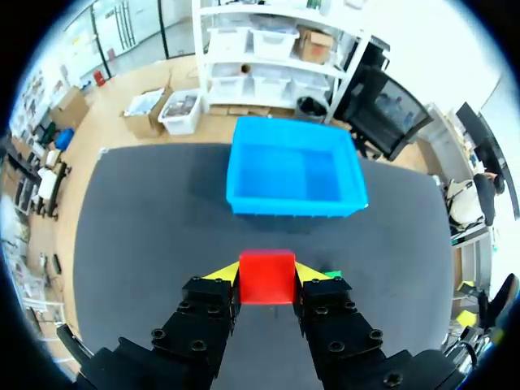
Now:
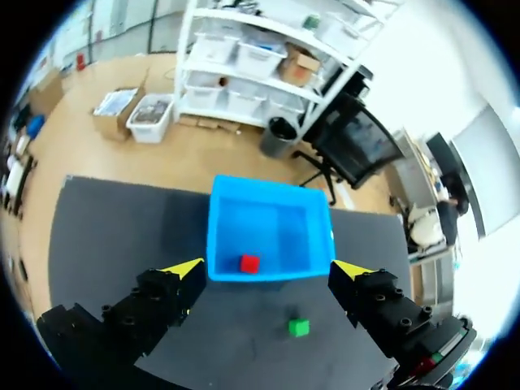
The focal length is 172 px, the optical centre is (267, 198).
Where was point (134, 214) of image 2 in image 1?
[164, 166]
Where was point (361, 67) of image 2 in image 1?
[373, 37]
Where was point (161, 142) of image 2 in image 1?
[195, 132]
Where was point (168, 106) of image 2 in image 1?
[197, 98]
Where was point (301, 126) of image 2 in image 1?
[330, 104]
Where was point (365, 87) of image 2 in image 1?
[385, 59]
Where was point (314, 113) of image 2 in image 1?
[340, 89]
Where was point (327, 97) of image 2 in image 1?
[349, 72]
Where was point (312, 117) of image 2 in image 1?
[339, 93]
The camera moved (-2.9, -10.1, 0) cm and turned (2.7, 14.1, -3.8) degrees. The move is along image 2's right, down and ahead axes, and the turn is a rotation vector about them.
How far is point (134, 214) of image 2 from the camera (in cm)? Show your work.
Same point in image 1: (164, 166)
Lens distortion: too large to triangulate
Depth by eye: about 25.3 cm
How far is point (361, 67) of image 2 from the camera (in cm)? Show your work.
Same point in image 1: (373, 37)
Lens distortion: too large to triangulate
Depth by eye: about 102.6 cm
